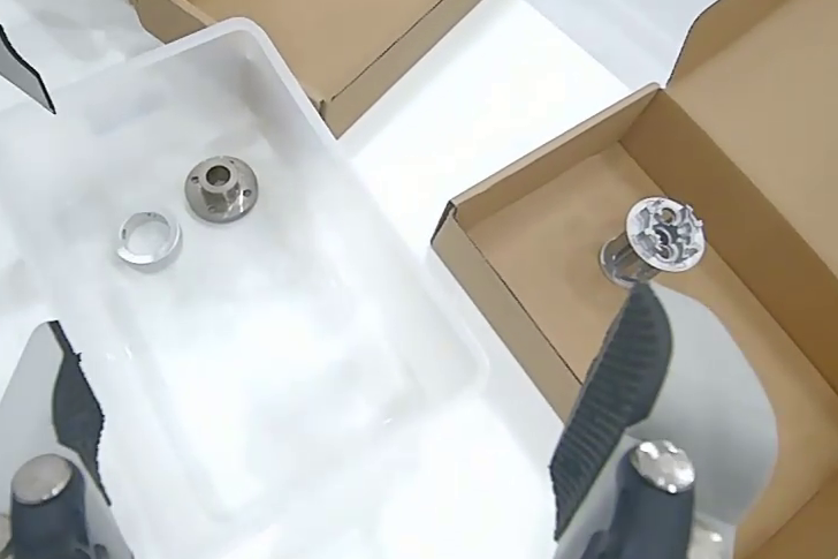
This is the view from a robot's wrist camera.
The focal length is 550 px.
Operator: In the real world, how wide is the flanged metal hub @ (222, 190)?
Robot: ~5.5 centimeters
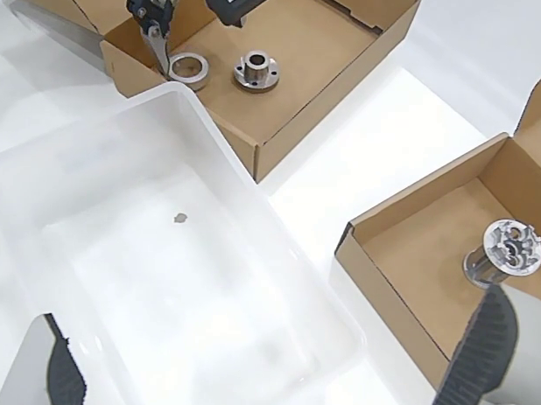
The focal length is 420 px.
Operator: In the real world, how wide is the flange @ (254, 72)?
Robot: ~4.9 centimeters
